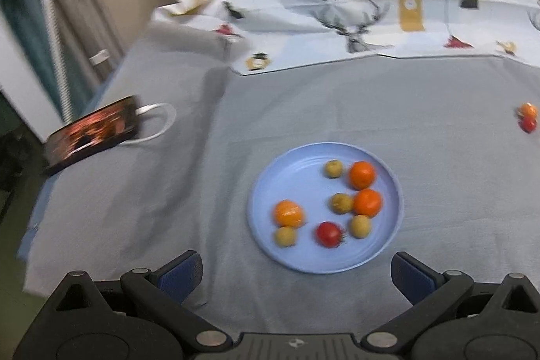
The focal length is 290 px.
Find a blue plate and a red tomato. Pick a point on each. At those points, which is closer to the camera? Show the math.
Blue plate: at (276, 180), depth ≈ 40.5 cm
Red tomato: at (328, 234), depth ≈ 33.6 cm
Compare the depths: 33.6 < 40.5
Answer: red tomato
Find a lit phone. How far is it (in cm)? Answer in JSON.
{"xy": [92, 131], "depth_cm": 29.0}
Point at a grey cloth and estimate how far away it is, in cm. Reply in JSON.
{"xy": [443, 141], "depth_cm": 42.0}
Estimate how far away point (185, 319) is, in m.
0.067
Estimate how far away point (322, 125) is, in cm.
47.3
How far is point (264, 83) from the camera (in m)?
0.562
